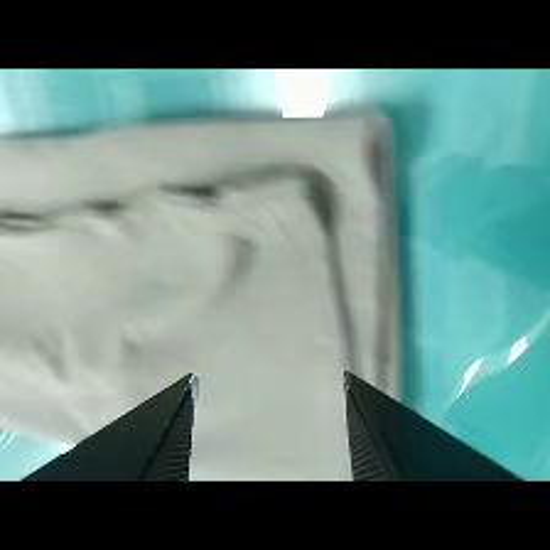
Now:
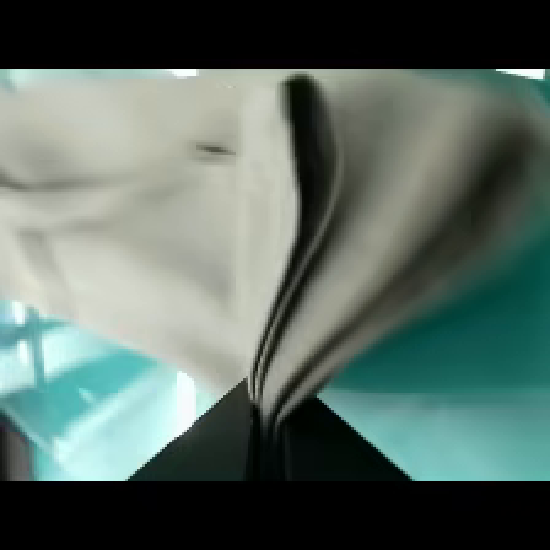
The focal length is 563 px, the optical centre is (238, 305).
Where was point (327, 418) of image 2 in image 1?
on the gripper
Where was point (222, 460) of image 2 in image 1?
on the gripper
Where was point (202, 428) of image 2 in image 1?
on the gripper
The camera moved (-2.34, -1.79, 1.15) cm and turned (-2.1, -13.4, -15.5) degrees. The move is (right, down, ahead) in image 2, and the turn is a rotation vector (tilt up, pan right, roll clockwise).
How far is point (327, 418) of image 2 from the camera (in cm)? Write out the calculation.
Match in image 1: it moves with the camera, so can't triangulate
Estimated depth: about 13.1 cm
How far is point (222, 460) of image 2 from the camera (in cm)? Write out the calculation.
Match in image 1: it moves with the camera, so can't triangulate
Estimated depth: about 11.1 cm
